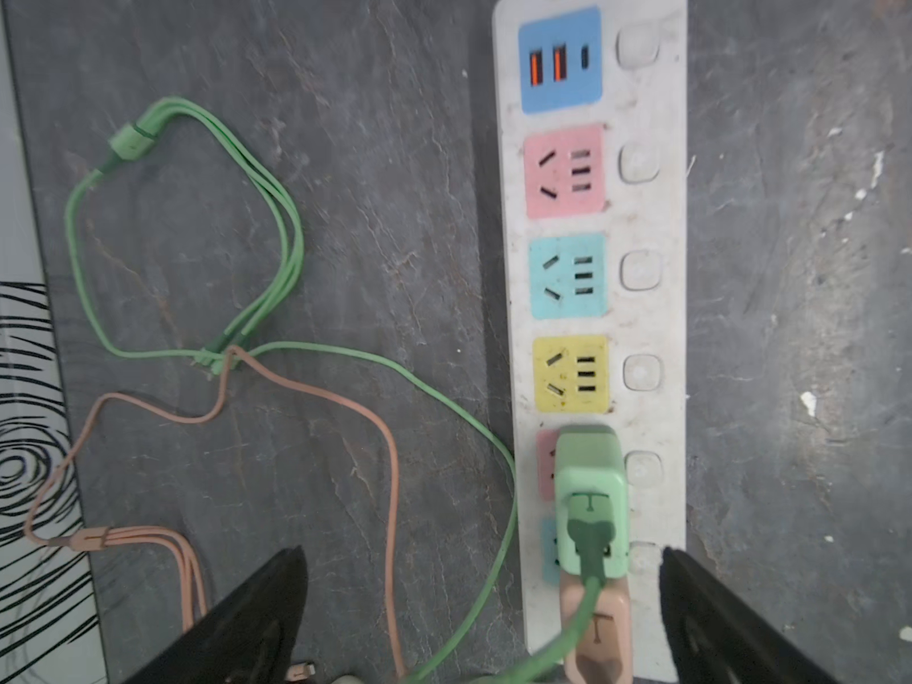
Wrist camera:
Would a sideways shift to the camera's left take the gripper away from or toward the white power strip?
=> away from
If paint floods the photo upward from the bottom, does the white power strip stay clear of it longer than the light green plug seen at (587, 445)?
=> yes
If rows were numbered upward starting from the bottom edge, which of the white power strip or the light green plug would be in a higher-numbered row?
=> the white power strip
